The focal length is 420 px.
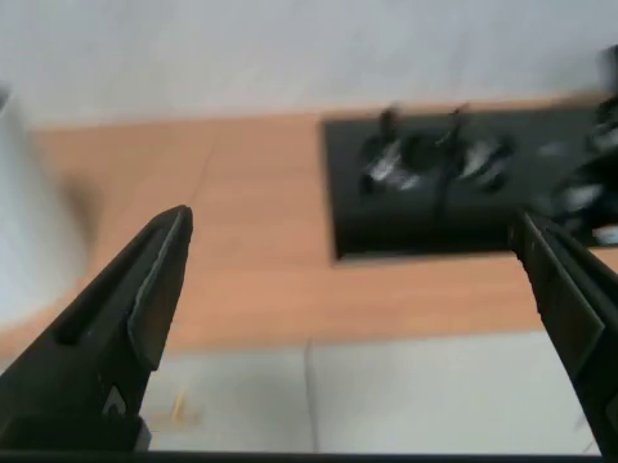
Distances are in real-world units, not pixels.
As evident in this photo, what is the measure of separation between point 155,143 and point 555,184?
0.605m

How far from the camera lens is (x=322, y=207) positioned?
537 mm

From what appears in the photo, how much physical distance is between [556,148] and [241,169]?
1.550 ft

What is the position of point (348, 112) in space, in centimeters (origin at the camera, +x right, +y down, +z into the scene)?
(6.9, -21.2, 74.7)

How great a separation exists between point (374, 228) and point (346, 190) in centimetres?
8.2

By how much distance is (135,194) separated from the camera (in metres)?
0.580

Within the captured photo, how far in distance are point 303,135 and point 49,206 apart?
1.264 feet

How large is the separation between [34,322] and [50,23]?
2.136ft

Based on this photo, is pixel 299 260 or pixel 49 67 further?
pixel 49 67

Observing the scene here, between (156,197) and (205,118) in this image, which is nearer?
(156,197)

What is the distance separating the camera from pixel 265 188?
1.895 feet

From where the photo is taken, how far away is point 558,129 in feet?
2.183

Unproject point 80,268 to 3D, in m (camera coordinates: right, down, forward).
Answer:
(-0.255, 0.041, 0.477)

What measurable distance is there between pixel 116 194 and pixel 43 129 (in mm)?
310

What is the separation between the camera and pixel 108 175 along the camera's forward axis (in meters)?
0.623

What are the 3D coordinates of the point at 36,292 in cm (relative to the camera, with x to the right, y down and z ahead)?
(-28.4, 6.4, 44.6)

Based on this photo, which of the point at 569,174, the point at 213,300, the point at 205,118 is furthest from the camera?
the point at 205,118

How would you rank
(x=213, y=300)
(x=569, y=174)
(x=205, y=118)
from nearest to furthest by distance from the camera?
1. (x=213, y=300)
2. (x=569, y=174)
3. (x=205, y=118)

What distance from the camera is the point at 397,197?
0.546 meters

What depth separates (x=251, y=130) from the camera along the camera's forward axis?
0.719 meters

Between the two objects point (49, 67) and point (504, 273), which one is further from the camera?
point (49, 67)

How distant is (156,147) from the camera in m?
0.684

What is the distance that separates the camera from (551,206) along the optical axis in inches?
20.36
